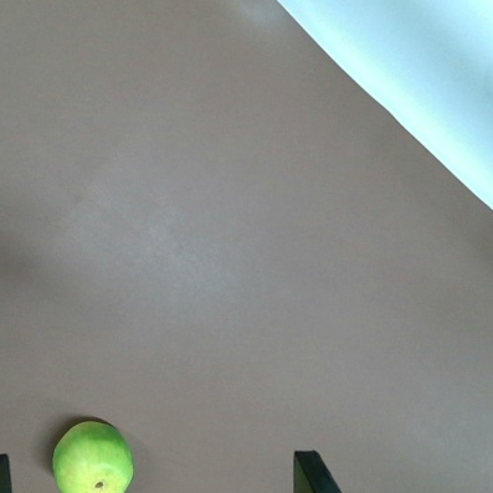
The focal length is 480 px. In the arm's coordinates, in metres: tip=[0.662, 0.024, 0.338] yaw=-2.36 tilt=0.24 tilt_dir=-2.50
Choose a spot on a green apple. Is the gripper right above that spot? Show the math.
Green apple: pixel (91, 463)
Going straight down, the gripper lands at: (91, 298)
Offset right in the image ≈ -0.011 m
Offset up in the image ≈ -0.144 m
Image right, in the arm's axes = (cos(yaw), sin(yaw)) = (cos(-2.36), sin(-2.36)) = (-0.710, -0.704)
Image up, in the arm's axes = (-sin(yaw), cos(yaw)) = (0.704, -0.710)
Move = offset right · image right + offset up · image up = -0.011 · (-0.710, -0.704) + (-0.144) · (0.704, -0.710) = (-0.094, 0.110) m
New position = tip + move = (0.662, 0.024) + (-0.094, 0.110) = (0.568, 0.134) m
Distance to move = √((-0.094)² + 0.110²) = 0.145 m
Lined up (within 0.02 m)? 0.145 ≥ 0.02, so no
